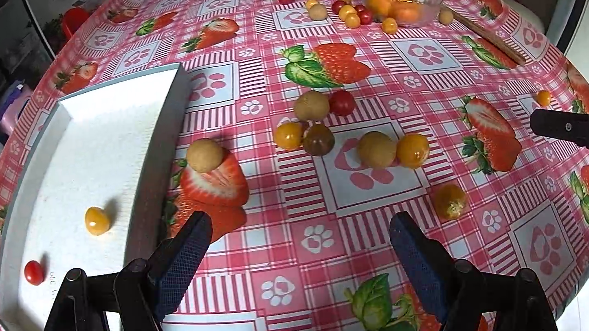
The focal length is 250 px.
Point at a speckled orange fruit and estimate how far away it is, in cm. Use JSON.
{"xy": [449, 202], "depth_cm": 13.9}
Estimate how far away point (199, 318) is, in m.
0.117
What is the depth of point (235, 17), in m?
0.340
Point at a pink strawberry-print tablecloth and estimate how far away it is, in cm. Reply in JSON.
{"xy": [379, 62], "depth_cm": 24.9}
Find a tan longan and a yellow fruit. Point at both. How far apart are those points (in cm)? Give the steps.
Tan longan: at (205, 155), depth: about 16.6 cm
Yellow fruit: at (413, 150), depth: about 16.0 cm
Offset in the image plane: about 14.3 cm
Depth offset = 16.6 - 16.0 = 0.6 cm
Total distance = sqrt(offset in the image plane^2 + depth offset^2) = sqrt(14.3^2 + 0.6^2) = 14.3 cm
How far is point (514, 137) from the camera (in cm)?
18.1
